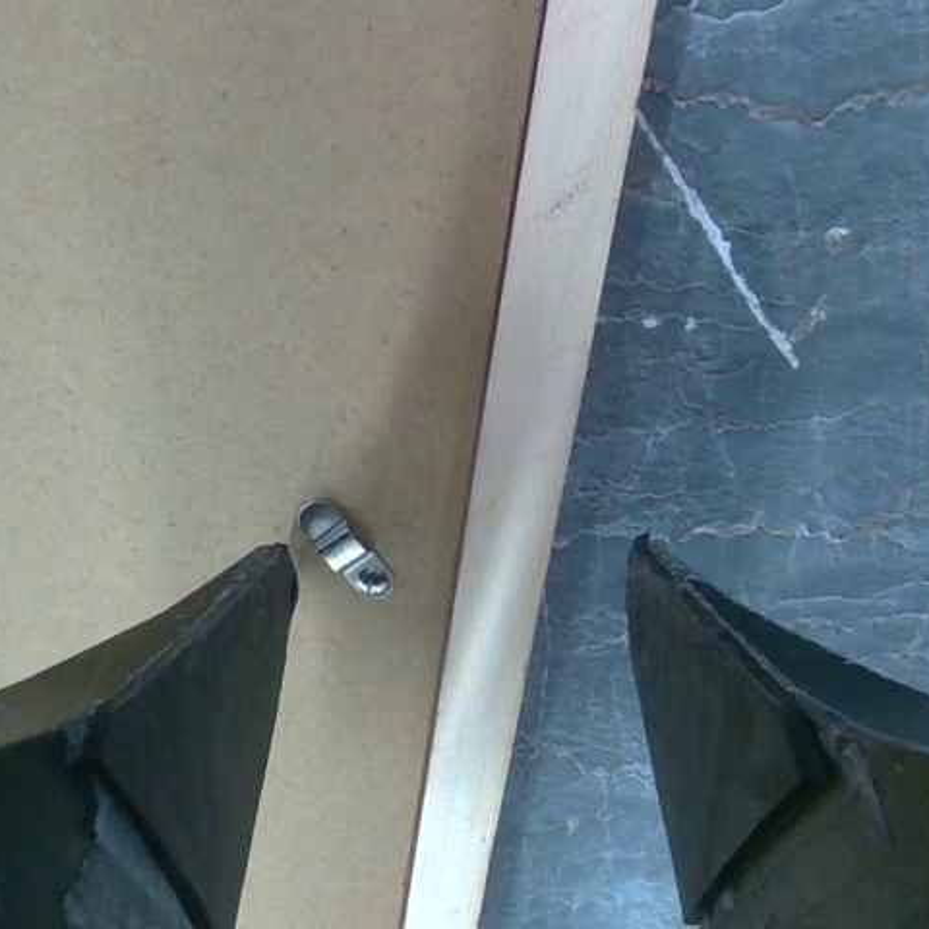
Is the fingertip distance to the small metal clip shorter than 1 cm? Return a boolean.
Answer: false
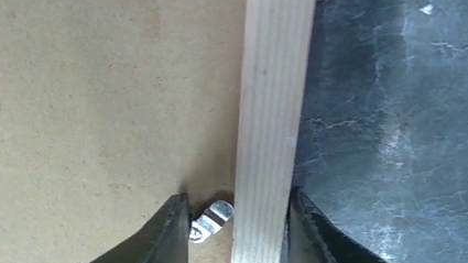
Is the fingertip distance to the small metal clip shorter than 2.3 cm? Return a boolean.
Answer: true
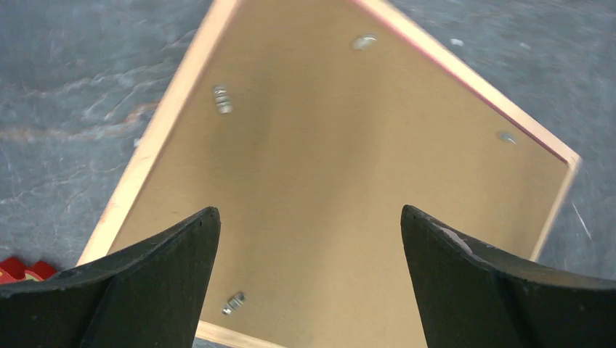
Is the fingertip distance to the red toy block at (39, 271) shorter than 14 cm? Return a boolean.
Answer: false
